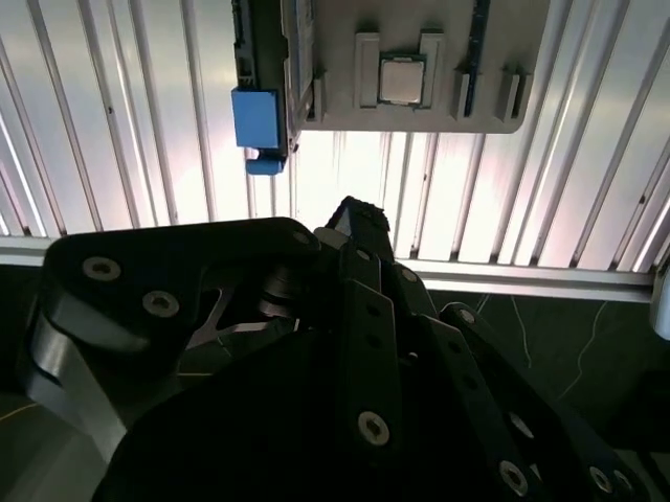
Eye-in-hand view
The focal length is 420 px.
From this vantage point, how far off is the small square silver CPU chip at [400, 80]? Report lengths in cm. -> About 31.5cm.
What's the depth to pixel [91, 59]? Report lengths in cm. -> About 33.6cm.
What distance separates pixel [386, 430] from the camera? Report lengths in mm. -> About 65mm.
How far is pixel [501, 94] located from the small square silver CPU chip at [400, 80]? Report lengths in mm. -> About 79mm.
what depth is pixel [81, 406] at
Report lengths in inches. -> About 2.8in.
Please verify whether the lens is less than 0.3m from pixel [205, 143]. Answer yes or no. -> No.
